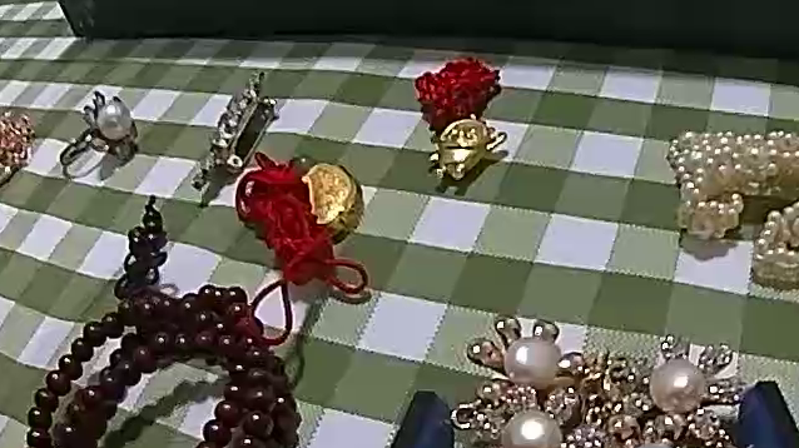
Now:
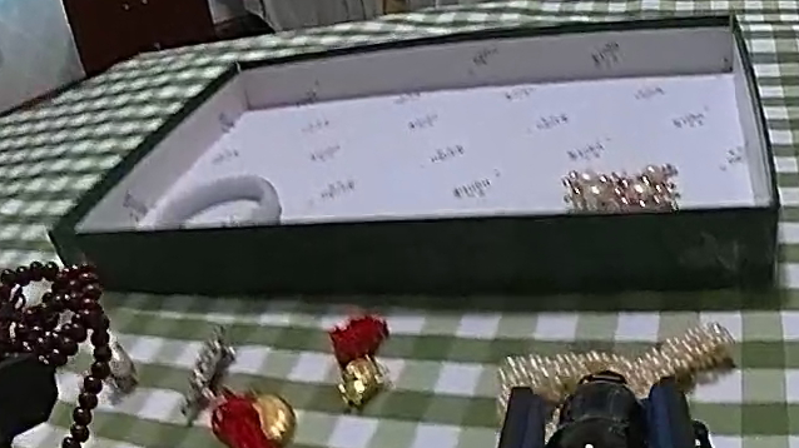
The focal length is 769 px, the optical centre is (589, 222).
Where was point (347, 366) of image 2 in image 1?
[444, 127]
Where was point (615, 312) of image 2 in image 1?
out of view
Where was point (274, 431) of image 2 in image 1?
[331, 214]
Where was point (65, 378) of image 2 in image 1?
[45, 145]
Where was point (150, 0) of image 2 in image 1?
out of view
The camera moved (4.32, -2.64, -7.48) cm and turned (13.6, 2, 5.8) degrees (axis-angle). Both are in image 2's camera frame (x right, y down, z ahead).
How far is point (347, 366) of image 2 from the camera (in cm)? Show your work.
Match in image 1: (444, 127)
Lens distortion: too large to triangulate
Depth ≈ 26.2 cm
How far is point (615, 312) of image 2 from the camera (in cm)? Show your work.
Match in image 1: out of view, so can't triangulate
Depth ≈ 27.6 cm
